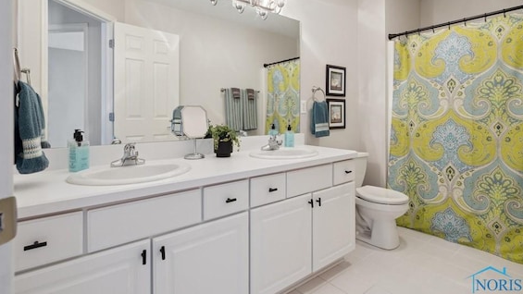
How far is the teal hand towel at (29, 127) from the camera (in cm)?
97.7
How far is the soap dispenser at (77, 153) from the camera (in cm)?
125.9
